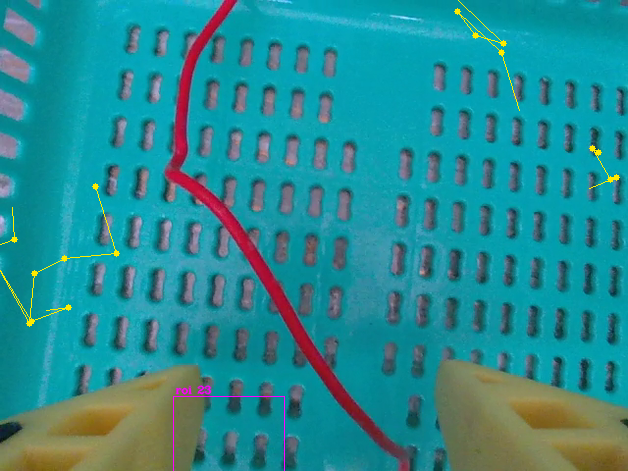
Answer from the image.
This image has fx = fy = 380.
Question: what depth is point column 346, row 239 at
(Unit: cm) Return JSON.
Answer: {"value_cm": 12.0}

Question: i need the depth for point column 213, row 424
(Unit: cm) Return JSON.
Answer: {"value_cm": 11.2}

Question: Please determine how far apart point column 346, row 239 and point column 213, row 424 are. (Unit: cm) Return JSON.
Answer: {"value_cm": 6.7}

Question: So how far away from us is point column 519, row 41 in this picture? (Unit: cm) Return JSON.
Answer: {"value_cm": 12.5}

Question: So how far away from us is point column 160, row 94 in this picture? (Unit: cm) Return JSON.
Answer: {"value_cm": 11.7}

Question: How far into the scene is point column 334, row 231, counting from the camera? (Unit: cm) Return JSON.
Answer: {"value_cm": 11.8}

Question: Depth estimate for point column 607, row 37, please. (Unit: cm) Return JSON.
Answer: {"value_cm": 12.5}

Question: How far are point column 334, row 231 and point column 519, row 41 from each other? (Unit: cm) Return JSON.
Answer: {"value_cm": 8.8}

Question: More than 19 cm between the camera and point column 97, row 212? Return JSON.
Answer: {"value": false}

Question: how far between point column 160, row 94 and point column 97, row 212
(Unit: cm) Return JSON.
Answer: {"value_cm": 4.1}

